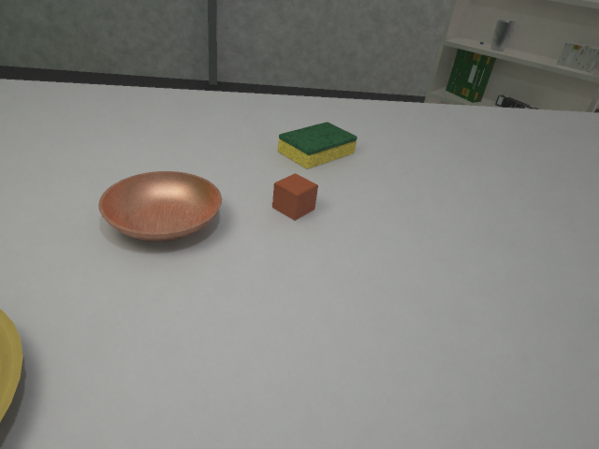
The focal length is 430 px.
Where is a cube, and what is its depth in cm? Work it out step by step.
Position in the image: (295, 196)
Edge pixels: (274, 186), (314, 206)
Span in pixels = √((314 - 274)² + (206 - 186)²) = 45 px
Physical span ≈ 4.9 cm
Distance = focal length · physical span / span in pixels = 430 · 4.9 / 45 = 46.8 cm
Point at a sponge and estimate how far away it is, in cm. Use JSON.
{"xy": [316, 144], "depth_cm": 54.7}
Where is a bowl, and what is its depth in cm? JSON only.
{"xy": [160, 205], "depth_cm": 43.7}
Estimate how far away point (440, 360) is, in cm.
31.7
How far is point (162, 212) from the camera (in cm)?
42.7
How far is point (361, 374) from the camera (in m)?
0.299
